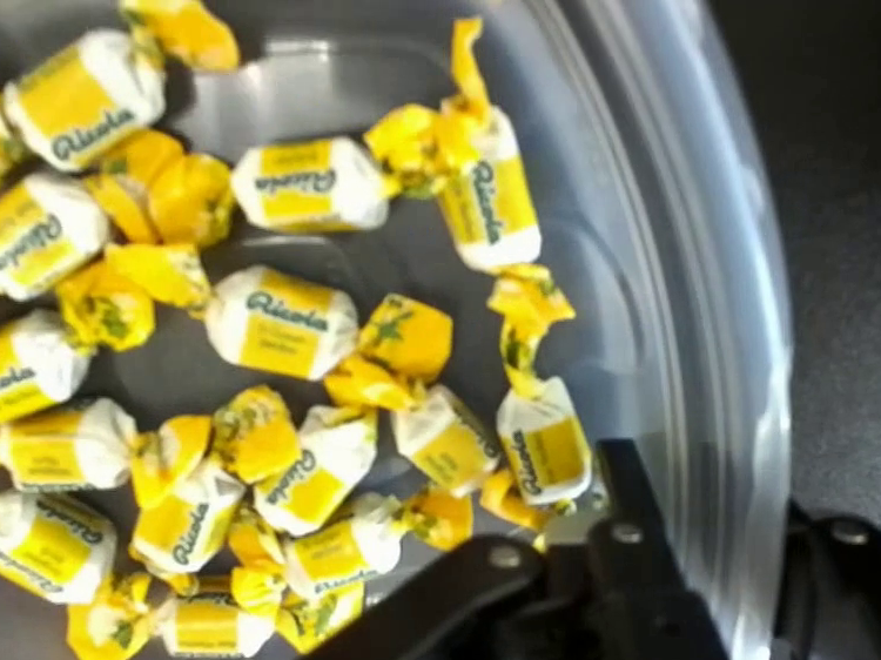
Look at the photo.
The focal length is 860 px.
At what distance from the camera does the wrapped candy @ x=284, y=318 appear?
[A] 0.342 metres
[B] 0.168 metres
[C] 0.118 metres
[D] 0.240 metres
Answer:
[B] 0.168 metres
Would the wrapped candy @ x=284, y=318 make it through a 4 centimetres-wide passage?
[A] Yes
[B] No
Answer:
[A] Yes
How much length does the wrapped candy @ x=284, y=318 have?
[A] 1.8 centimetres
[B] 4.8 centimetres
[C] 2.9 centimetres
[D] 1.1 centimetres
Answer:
[C] 2.9 centimetres
